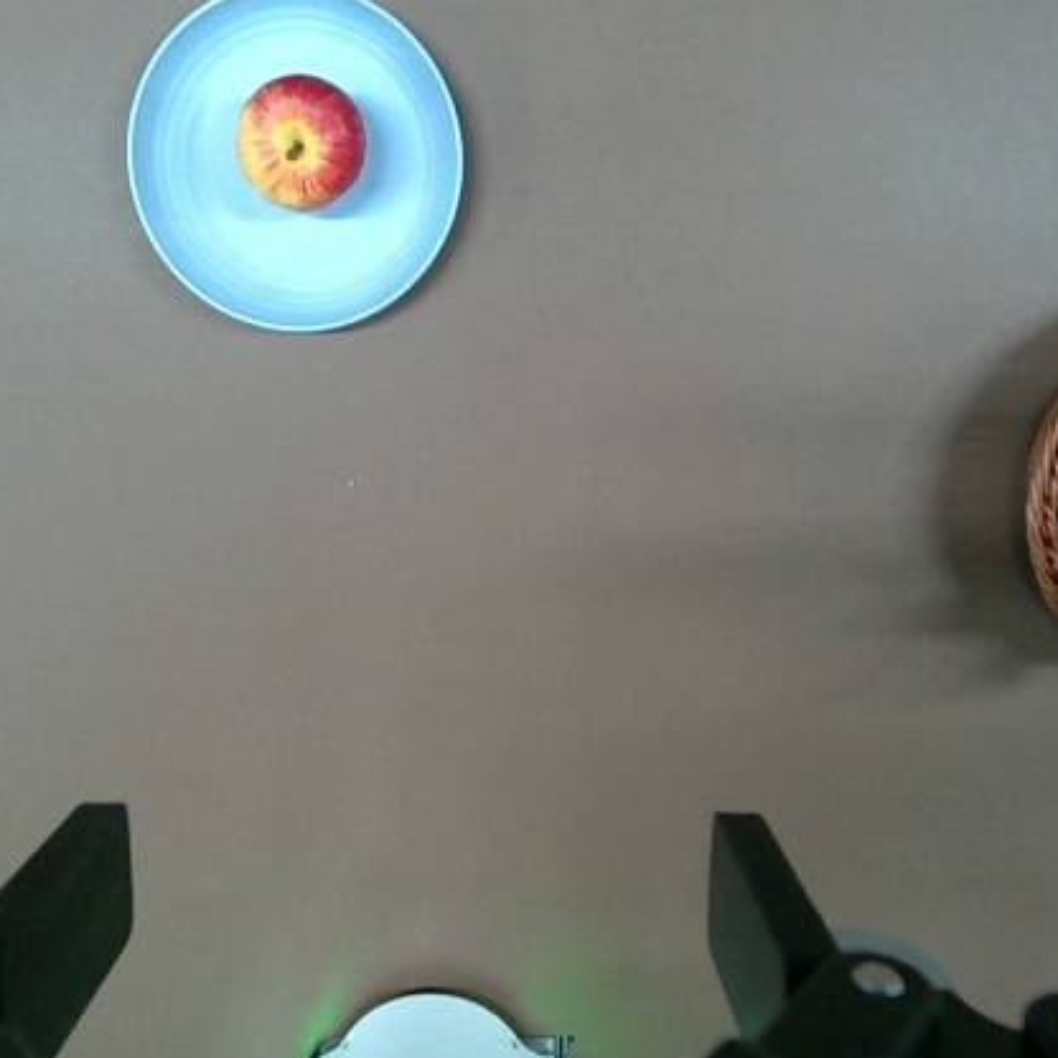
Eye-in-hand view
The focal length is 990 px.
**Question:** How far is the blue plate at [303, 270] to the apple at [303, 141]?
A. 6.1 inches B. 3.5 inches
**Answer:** B

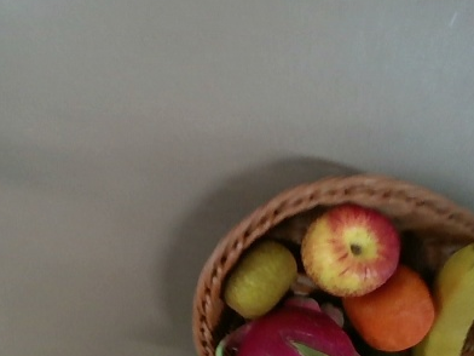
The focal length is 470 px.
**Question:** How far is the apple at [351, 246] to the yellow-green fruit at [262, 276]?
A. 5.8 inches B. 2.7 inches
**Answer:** B

